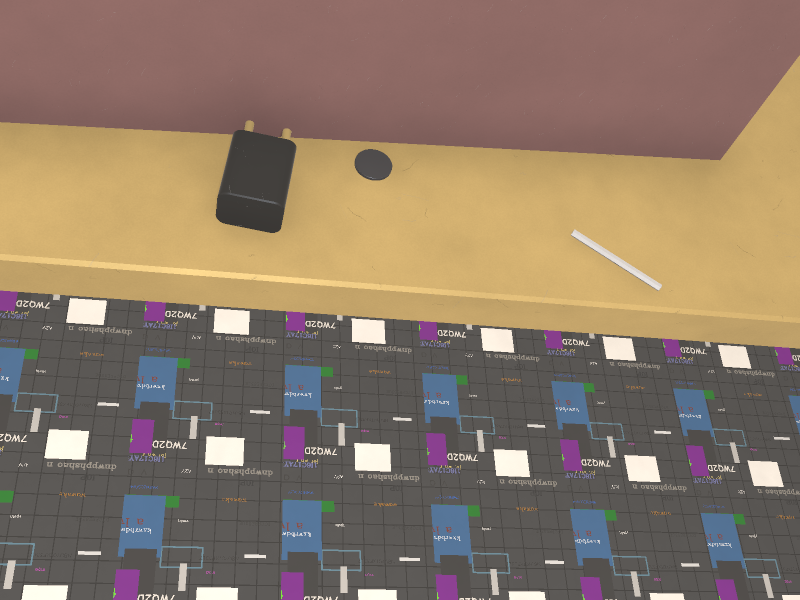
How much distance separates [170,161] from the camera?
0.477 metres

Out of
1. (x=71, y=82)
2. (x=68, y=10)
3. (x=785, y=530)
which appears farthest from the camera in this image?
(x=785, y=530)

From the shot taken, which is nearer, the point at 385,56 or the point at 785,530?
the point at 385,56

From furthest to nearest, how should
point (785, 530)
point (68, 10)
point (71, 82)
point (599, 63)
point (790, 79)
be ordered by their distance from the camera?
point (785, 530) > point (790, 79) > point (599, 63) > point (71, 82) > point (68, 10)

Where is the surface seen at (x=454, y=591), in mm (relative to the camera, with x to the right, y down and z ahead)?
(65, 348, 1143)

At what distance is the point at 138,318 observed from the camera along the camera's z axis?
4.086 ft

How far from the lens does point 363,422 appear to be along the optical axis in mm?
1236

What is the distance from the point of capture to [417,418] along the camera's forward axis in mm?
1256

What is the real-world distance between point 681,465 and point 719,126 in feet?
2.811

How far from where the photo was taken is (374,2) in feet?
1.418

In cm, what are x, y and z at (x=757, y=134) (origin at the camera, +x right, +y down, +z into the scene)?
(21.8, -10.1, 58.4)

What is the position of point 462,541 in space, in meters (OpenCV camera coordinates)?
(0.077, 0.297, 1.179)

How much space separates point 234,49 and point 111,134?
0.082 metres

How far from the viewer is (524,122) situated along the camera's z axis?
1.689 feet

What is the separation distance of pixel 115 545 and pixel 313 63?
31.16 inches

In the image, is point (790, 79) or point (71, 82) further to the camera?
point (790, 79)

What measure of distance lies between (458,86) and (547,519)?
0.845 meters

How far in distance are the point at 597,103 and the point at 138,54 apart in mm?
235

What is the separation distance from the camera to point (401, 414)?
1254 mm

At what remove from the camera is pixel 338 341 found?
1.292 m

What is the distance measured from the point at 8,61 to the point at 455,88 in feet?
0.697

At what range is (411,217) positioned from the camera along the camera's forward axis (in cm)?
49.2
